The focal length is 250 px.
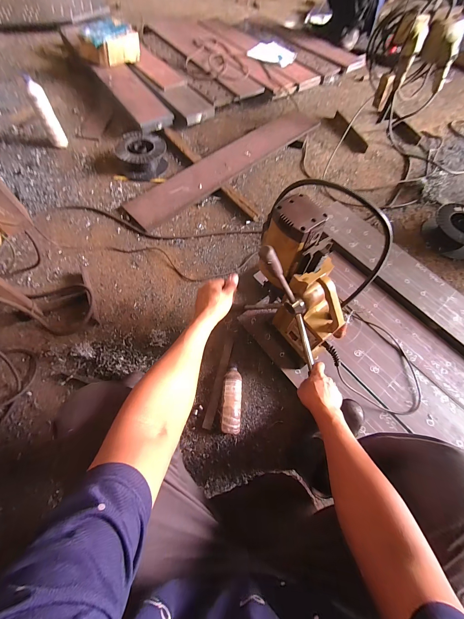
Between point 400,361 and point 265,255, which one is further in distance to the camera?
point 400,361

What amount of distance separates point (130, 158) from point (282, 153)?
885 mm

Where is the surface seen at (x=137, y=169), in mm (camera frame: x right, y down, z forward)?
(-532, -787, 1426)

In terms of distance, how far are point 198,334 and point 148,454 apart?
0.213 meters

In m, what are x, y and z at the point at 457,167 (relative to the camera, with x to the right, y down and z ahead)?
(1.446, -0.914, 1.633)

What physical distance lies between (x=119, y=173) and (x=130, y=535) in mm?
1635

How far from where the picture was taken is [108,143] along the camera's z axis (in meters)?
1.545

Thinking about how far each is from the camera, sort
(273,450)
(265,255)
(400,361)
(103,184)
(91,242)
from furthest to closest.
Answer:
(103,184) > (91,242) > (400,361) > (273,450) > (265,255)

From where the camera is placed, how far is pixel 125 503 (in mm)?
220

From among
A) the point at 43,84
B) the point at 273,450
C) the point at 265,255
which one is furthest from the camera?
the point at 43,84

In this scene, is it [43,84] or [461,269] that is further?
[43,84]

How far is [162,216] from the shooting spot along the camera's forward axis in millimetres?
1273

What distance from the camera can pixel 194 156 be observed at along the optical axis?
1.453 m

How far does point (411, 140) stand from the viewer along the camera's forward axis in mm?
1728

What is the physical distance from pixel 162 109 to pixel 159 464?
1.894 m

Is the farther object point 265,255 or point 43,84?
point 43,84

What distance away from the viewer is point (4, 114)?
163.7 centimetres

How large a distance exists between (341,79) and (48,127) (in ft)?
7.319

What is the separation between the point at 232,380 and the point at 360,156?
1.658m

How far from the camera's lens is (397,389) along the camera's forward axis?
2.911ft

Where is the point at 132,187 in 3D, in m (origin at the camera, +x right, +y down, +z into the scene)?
(-0.541, -0.661, 1.378)

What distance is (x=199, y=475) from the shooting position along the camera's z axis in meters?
0.798

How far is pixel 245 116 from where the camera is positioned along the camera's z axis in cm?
179.9
